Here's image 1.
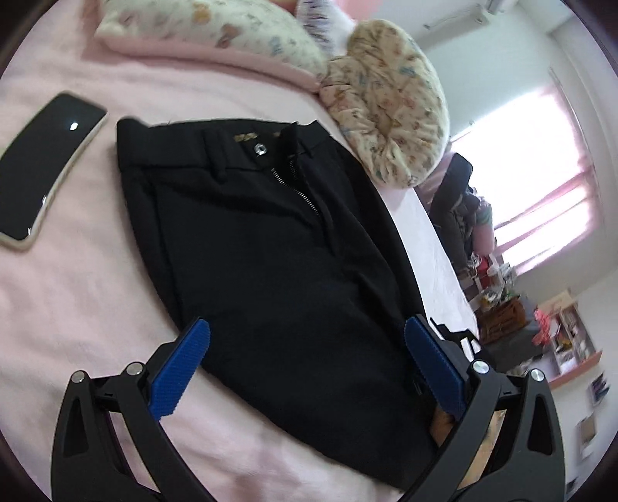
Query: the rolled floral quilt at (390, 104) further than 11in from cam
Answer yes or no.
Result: yes
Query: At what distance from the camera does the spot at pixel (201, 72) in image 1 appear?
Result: 9.6in
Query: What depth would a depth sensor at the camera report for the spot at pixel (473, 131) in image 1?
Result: 65.9in
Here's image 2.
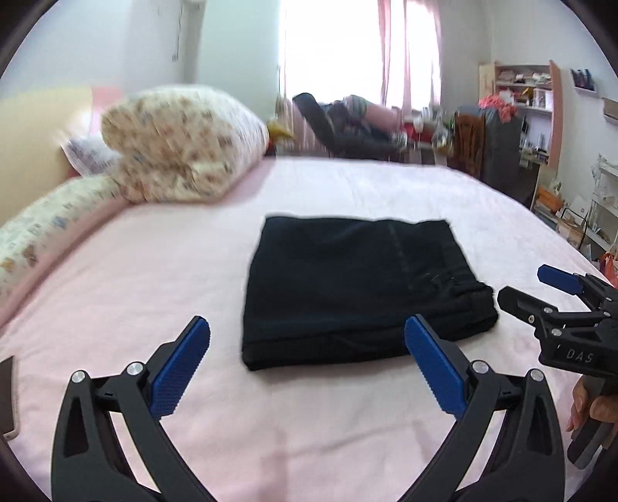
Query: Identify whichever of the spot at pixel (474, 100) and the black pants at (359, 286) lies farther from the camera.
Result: the spot at pixel (474, 100)
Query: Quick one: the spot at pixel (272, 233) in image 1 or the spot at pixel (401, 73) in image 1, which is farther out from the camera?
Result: the spot at pixel (401, 73) in image 1
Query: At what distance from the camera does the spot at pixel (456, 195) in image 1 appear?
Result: 55.6in
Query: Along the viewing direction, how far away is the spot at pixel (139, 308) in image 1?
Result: 4.5in
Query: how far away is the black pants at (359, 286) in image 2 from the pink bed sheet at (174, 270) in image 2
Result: 10.9in
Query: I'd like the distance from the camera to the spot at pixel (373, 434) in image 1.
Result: 7.9in
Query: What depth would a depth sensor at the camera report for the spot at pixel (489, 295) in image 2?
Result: 8.7in
